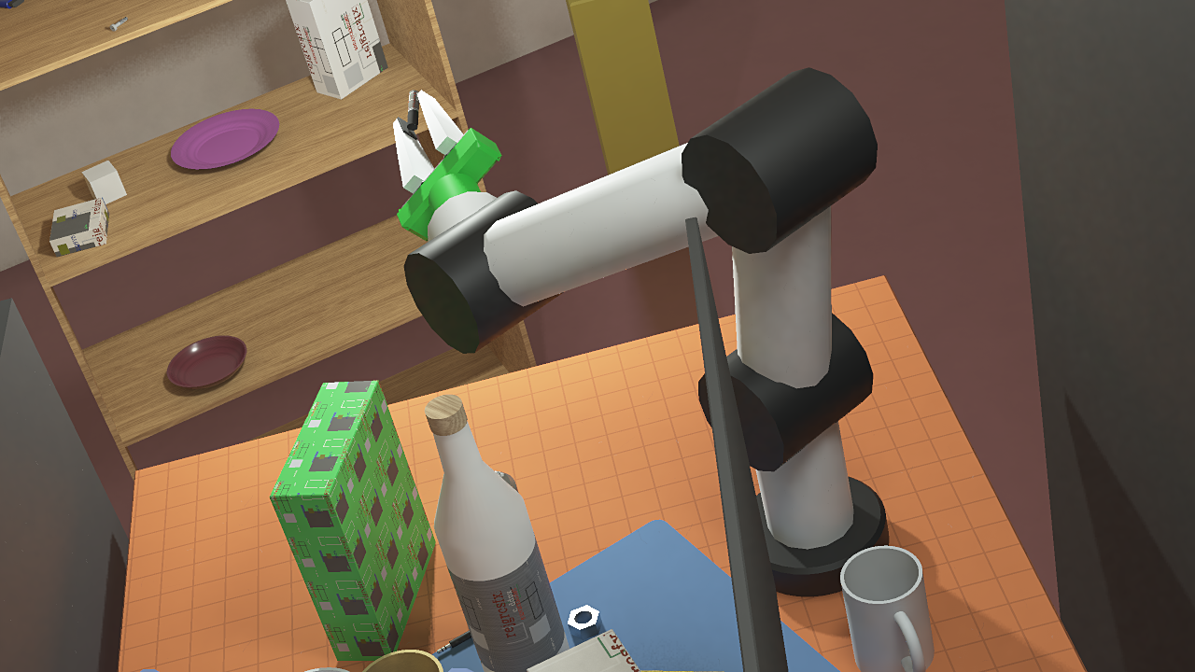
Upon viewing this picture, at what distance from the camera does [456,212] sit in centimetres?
162.2

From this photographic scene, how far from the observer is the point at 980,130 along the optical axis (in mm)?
3521

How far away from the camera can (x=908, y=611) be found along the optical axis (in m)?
1.492

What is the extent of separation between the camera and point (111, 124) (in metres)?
3.824

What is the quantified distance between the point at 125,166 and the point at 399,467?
4.205 ft

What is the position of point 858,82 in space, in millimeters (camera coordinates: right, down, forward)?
(522, -507, 3757)

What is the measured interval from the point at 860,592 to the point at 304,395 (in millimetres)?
1892

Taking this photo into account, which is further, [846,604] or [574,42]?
[574,42]

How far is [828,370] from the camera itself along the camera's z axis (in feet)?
5.035

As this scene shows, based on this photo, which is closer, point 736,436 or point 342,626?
point 736,436

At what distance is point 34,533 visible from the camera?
1.741 m

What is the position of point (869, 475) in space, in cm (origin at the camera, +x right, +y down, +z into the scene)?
(25.2, 12.9, 174.1)

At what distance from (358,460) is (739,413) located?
1.106 ft

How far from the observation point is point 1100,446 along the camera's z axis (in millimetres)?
1918

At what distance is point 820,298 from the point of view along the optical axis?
1467mm

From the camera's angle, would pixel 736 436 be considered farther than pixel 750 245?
No

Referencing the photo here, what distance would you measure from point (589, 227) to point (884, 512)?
391 millimetres
